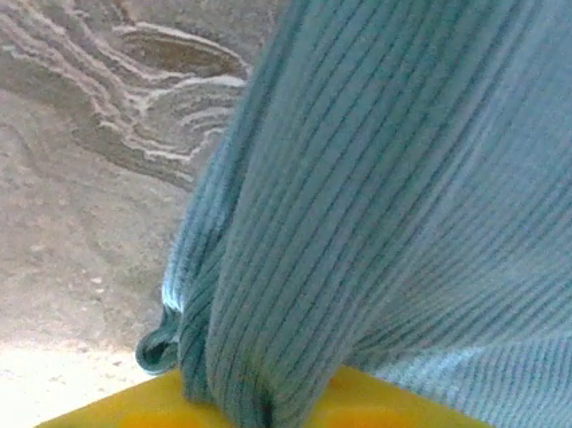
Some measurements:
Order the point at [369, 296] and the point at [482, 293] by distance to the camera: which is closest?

The point at [369, 296] sits closer.

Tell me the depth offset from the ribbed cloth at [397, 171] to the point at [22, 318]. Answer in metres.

Close to 0.023 meters.

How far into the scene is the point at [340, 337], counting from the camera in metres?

That's 0.069 meters.

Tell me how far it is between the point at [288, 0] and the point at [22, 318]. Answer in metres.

That's roughly 0.066 meters.

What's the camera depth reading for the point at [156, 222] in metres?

0.080 meters or so.

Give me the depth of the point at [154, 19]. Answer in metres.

That's 0.062 meters.

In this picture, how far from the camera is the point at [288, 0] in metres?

The point at [288, 0] sits about 0.064 meters away.

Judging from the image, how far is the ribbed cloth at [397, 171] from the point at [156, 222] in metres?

About 0.037 meters, straight-line.

